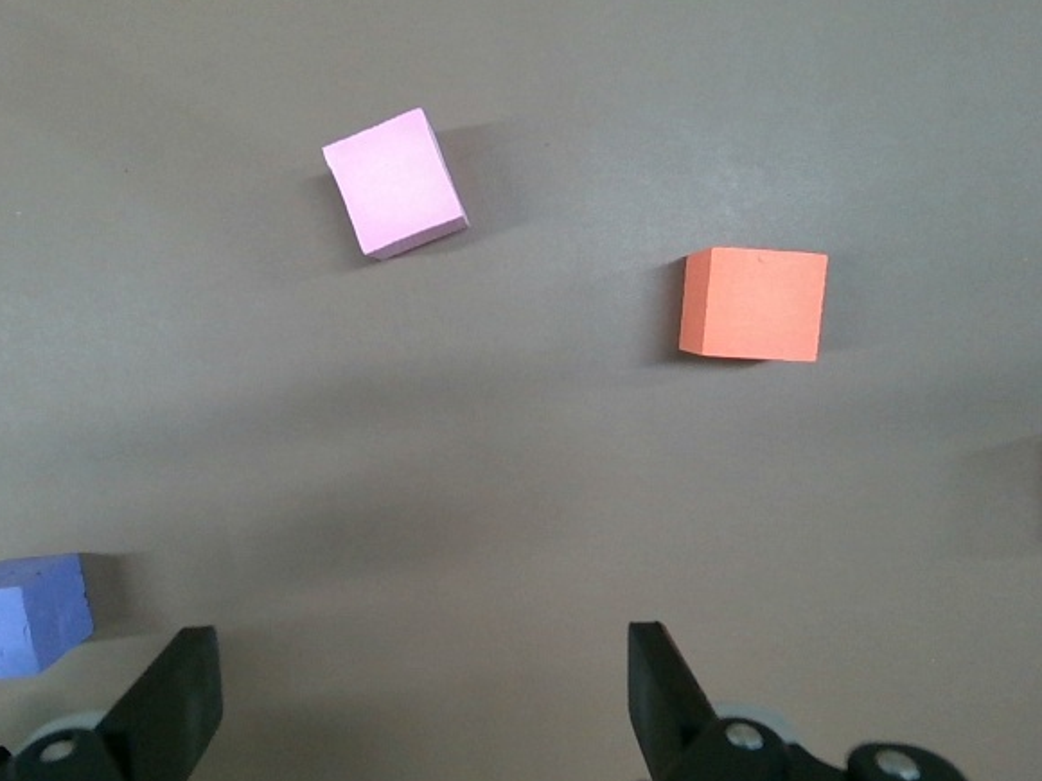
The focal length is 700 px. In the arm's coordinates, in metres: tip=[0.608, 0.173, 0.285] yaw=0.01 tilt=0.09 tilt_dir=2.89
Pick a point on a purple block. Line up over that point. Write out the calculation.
Purple block: at (18, 614)
Where the gripper would land: (490, 430)
Offset right in the picture ≈ -0.286 m
Offset up in the picture ≈ -0.103 m
Picture right, in the arm's axes = (cos(yaw), sin(yaw)) = (cos(0.01), sin(0.01)) = (1.000, 0.010)
Picture up, in the arm's axes = (-sin(yaw), cos(yaw)) = (-0.010, 1.000)
Move = offset right * picture right + offset up * picture up = -0.286 * (1.000, 0.010) + (-0.103) * (-0.010, 1.000) = (-0.285, -0.106) m
Target = tip + move = (0.608, 0.173) + (-0.285, -0.106) = (0.323, 0.067) m
Distance to move = sqrt((-0.285)^2 + (-0.106)^2) = 0.304 m
Lined up already (within 0.02 m)? 0.304 >= 0.02, so no
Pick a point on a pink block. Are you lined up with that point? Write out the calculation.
Pink block: at (388, 169)
Where the gripper would land: (490, 430)
Offset right in the picture ≈ -0.050 m
Offset up in the picture ≈ 0.155 m
Picture right, in the arm's axes = (cos(yaw), sin(yaw)) = (cos(0.01), sin(0.01)) = (1.000, 0.010)
Picture up, in the arm's axes = (-sin(yaw), cos(yaw)) = (-0.010, 1.000)
Move = offset right * picture right + offset up * picture up = -0.050 * (1.000, 0.010) + 0.155 * (-0.010, 1.000) = (-0.052, 0.154) m
Target = tip + move = (0.608, 0.173) + (-0.052, 0.154) = (0.556, 0.327) m
Distance to move = sqrt((-0.052)^2 + 0.154^2) = 0.163 m
Lined up (within 0.02 m)? 0.163 >= 0.02, so no
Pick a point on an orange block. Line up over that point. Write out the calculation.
Orange block: at (751, 300)
Where the gripper would land: (490, 430)
Offset right in the picture ≈ 0.145 m
Offset up in the picture ≈ 0.081 m
Picture right, in the arm's axes = (cos(yaw), sin(yaw)) = (cos(0.01), sin(0.01)) = (1.000, 0.010)
Picture up, in the arm's axes = (-sin(yaw), cos(yaw)) = (-0.010, 1.000)
Move = offset right * picture right + offset up * picture up = 0.145 * (1.000, 0.010) + 0.081 * (-0.010, 1.000) = (0.144, 0.082) m
Target = tip + move = (0.608, 0.173) + (0.144, 0.082) = (0.752, 0.255) m
Distance to move = sqrt(0.144^2 + 0.082^2) = 0.166 m
Lined up already (within 0.02 m)? 0.166 >= 0.02, so no
